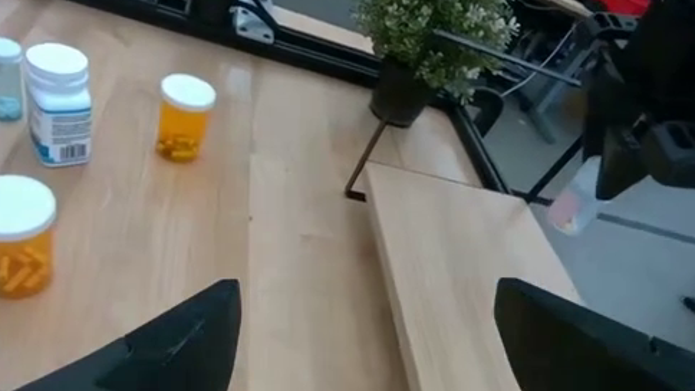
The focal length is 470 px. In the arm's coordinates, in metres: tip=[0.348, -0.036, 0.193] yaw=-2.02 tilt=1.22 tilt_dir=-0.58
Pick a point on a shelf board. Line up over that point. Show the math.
Shelf board: at (478, 286)
Where the gripper would land: below the image
Gap right in the image ≈ 0.180 m
Gap up in the image ≈ 0.175 m
Image right, in the arm's axes = (cos(yaw), sin(yaw)) = (cos(-2.02), sin(-2.02)) = (-0.434, -0.901)
Image up, in the arm's axes = (-sin(yaw), cos(yaw)) = (0.901, -0.434)
Move = gap right × image right + gap up × image up = 0.180 × (-0.434, -0.901) + 0.175 × (0.901, -0.434) = (0.080, -0.238) m
Goal = tip + move = (0.348, -0.036) + (0.080, -0.238) = (0.428, -0.274) m
Distance to move = √(0.080² + (-0.238)²) = 0.251 m
Lined up already (within 0.02 m)? 0.251 ≥ 0.02, so no
